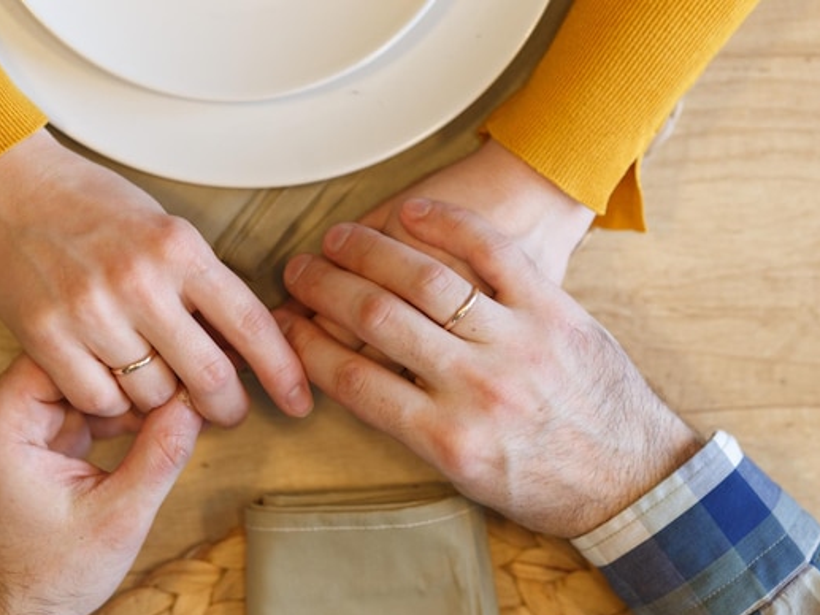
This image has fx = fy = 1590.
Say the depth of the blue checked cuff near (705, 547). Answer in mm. The blue checked cuff near (705, 547) sits about 718mm away.
